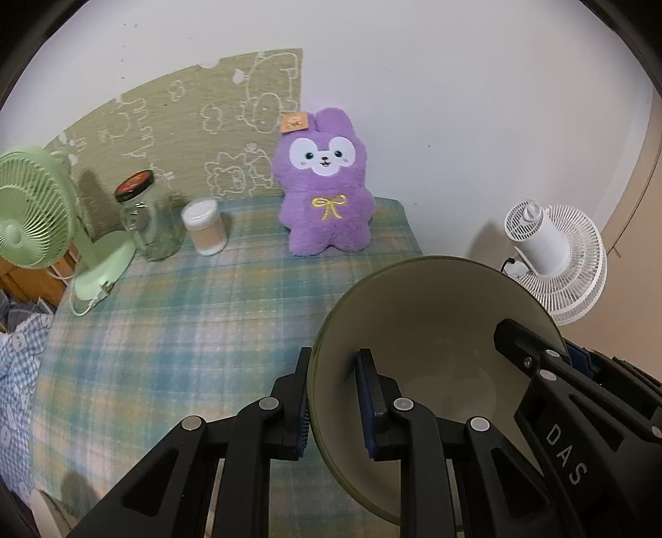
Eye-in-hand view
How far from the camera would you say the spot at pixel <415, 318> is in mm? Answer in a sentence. The depth is 131mm.
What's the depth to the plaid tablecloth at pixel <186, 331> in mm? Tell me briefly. Somewhere near 280mm.
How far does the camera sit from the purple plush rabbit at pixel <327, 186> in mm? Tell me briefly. Looks like 311mm.
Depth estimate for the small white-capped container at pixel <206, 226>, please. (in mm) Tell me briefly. Close to 321mm.
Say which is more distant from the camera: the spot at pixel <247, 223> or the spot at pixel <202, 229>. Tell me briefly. Looks like the spot at pixel <247, 223>.
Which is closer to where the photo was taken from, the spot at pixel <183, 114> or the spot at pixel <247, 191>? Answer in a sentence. The nearer one is the spot at pixel <183, 114>.
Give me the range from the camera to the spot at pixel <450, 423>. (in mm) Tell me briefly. 68mm from the camera.
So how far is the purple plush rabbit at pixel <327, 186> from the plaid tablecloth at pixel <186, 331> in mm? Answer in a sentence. I'd say 259mm.
